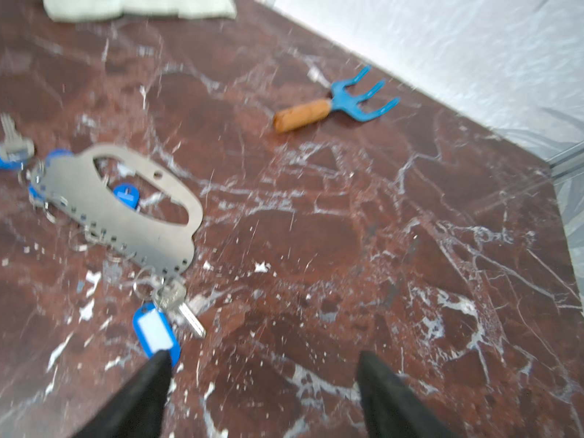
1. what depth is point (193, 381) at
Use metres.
The depth is 0.179 meters.
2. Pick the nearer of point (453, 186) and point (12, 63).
Looks like point (12, 63).
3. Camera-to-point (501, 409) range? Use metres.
Looks like 0.265 meters.
